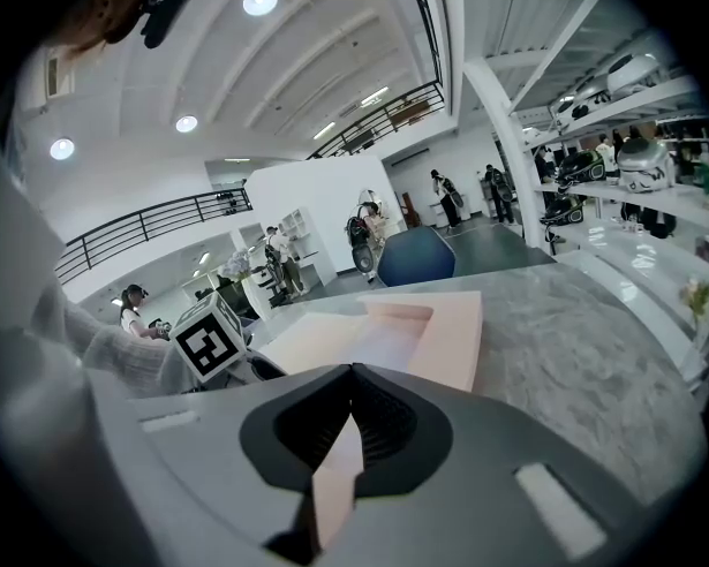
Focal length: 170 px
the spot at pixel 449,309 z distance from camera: 0.224 m
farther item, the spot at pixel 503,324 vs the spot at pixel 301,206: The spot at pixel 301,206
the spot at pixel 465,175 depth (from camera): 3.743 m
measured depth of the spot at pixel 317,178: 3.401 m
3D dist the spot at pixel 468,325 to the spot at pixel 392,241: 0.896 m
